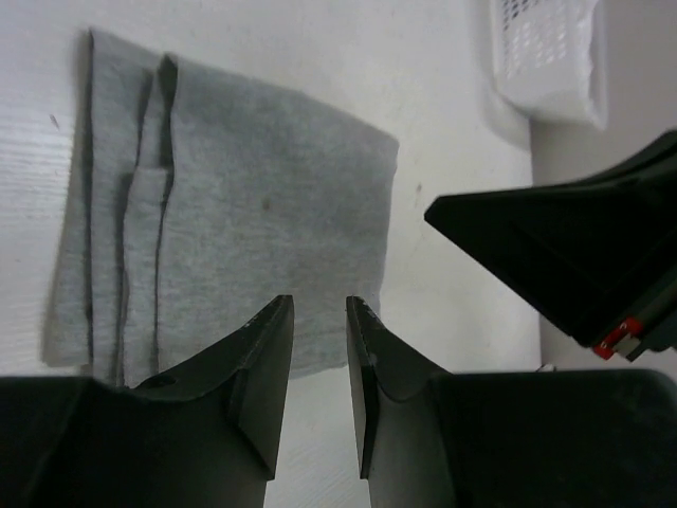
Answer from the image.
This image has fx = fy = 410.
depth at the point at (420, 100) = 0.403 m.
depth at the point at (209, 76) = 0.214 m.
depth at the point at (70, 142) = 0.175 m.
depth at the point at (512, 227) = 0.181 m.
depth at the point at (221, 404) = 0.063 m.
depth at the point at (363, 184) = 0.321 m.
